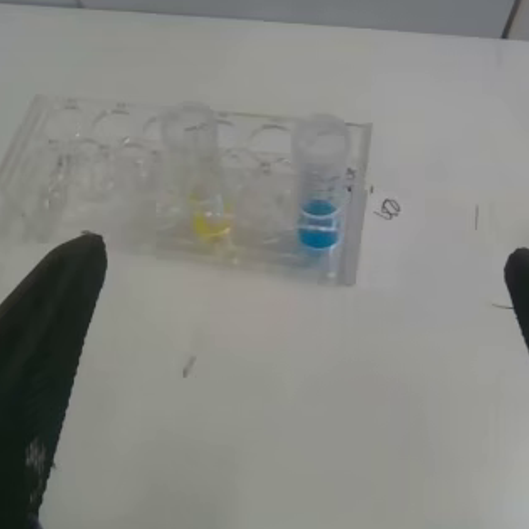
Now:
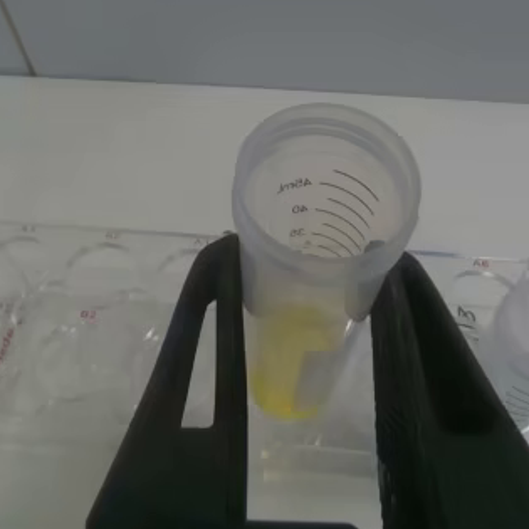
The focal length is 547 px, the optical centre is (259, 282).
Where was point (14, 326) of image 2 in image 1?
[63, 155]
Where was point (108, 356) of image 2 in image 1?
[116, 173]
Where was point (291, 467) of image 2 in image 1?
[218, 242]
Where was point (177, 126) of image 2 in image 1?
[178, 35]
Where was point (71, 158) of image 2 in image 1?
[104, 54]
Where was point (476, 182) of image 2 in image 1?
[377, 83]
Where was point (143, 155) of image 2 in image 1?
[153, 54]
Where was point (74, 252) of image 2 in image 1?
[101, 114]
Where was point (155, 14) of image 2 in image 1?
out of view
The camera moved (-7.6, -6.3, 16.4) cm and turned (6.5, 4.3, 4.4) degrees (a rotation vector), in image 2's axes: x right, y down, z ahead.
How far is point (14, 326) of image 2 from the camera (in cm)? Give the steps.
In image 1: (63, 155)
Lens distortion: small
With the camera's turn undone = (63, 155) rotated by (-6.5, -4.3, -4.4) degrees = (12, 233)
Disparity in y = 233 - 326 = -93 px
Pixels from centre = 233 - 282 = -49 px
Depth = (focal length * move down - pixels from centre * move ahead) / disparity = (547 * (-6.3) - (-49) * 16.4) / (-93) = (-3446.1 - (-803.6)) / (-93) = -2642.5 / (-93) = 28.4 cm
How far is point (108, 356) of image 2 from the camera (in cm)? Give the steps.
In image 1: (116, 173)
Lens distortion: small
With the camera's turn undone = (116, 173) rotated by (-6.5, -4.3, -4.4) degrees = (68, 247)
Disparity in y = 247 - 356 = -109 px
Pixels from centre = 247 - 282 = -35 px
Depth = (focal length * move down - pixels from centre * move ahead) / disparity = (547 * (-6.3) - (-35) * 16.4) / (-109) = (-3446.1 - (-574)) / (-109) = -2872.1 / (-109) = 26.3 cm
